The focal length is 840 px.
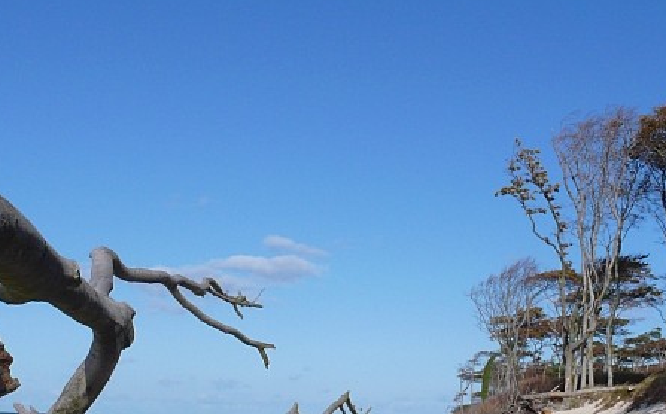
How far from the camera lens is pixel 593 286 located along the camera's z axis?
97.7 feet

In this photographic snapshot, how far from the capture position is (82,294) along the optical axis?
248 cm

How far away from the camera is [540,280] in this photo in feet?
120

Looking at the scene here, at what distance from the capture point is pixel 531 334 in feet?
124

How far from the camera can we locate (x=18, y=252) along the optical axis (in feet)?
6.68

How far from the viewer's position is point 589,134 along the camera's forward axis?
29096mm

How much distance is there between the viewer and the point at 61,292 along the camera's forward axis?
2.40 metres

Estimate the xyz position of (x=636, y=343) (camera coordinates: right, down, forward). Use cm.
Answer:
(1449, 660, 4065)

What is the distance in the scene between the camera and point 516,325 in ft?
120

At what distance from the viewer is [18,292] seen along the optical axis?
7.98 ft
